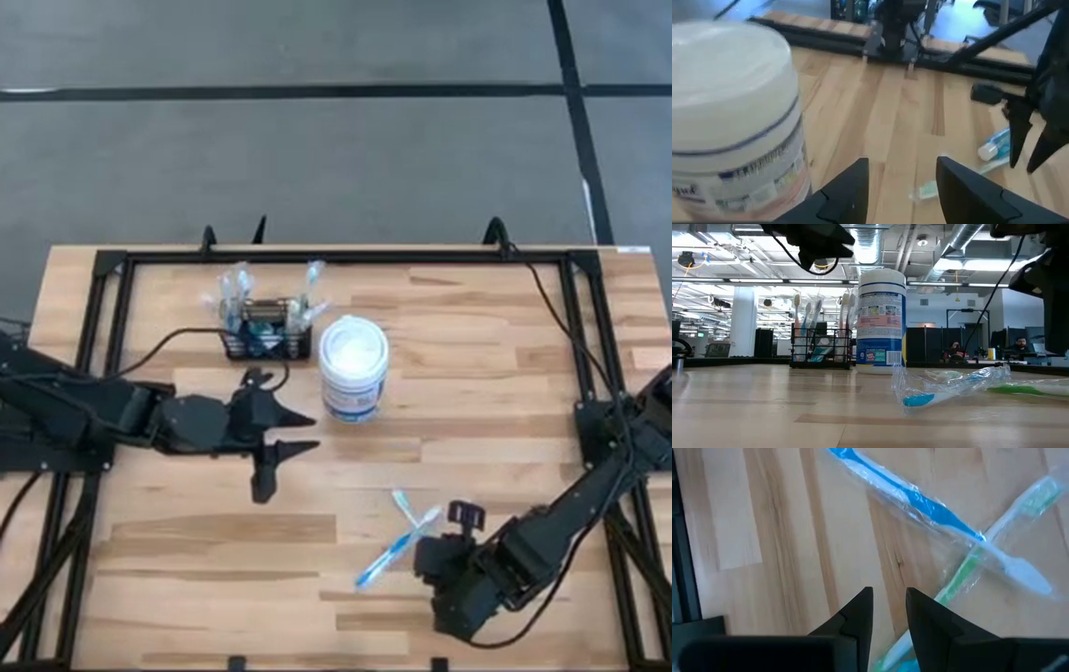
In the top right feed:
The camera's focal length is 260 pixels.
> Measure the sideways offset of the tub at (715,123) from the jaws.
9.7 cm to the left or so.
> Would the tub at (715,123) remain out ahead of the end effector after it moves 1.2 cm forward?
yes
